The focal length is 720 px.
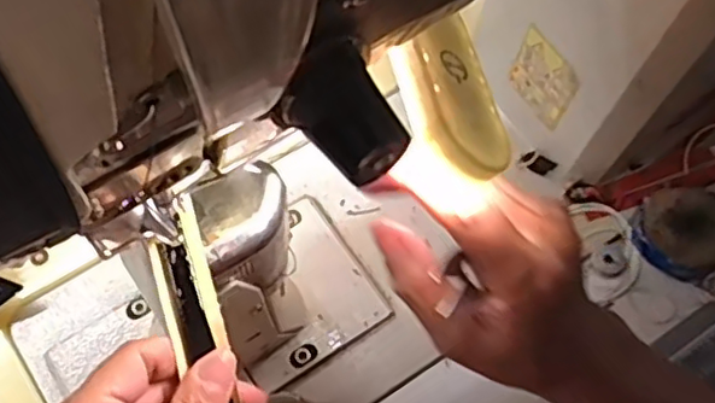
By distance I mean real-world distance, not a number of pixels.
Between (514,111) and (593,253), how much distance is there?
0.11 metres

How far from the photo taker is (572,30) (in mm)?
427

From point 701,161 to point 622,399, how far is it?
0.875 feet

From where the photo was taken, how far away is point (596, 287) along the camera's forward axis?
0.48 m

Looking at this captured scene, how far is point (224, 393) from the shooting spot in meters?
0.27

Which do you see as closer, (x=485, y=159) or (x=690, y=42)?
(x=485, y=159)

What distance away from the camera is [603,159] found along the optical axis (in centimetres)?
48.8

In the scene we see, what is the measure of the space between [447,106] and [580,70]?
0.796ft

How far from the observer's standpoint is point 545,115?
0.49 meters

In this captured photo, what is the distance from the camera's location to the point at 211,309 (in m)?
0.29

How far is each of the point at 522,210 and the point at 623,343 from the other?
0.09 metres

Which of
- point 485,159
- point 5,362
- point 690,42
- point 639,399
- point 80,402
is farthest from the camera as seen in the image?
point 5,362

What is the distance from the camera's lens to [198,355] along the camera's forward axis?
0.28 meters

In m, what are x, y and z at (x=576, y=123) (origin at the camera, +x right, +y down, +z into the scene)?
(0.137, -0.048, 0.466)

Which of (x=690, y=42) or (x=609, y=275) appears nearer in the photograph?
(x=690, y=42)

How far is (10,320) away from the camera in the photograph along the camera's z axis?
449mm

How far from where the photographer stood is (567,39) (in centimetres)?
43.3

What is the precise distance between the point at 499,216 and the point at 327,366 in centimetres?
22.7

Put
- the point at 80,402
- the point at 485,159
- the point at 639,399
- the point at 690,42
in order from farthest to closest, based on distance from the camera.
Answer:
the point at 690,42, the point at 639,399, the point at 80,402, the point at 485,159

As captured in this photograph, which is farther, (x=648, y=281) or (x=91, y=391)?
(x=648, y=281)

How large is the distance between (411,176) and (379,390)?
0.23 metres

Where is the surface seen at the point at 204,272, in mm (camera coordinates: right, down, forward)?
(-62, 29, 289)

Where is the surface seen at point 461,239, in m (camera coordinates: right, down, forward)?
(0.035, 0.013, 0.250)
